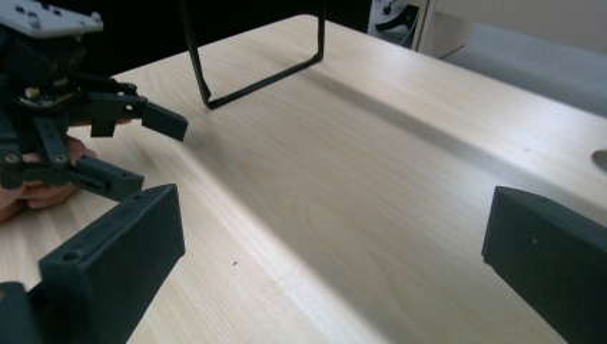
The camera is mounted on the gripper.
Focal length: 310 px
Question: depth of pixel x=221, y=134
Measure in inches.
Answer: 12.6

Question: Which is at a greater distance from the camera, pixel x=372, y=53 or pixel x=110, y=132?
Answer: pixel x=372, y=53

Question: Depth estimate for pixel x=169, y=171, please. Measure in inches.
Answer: 11.0

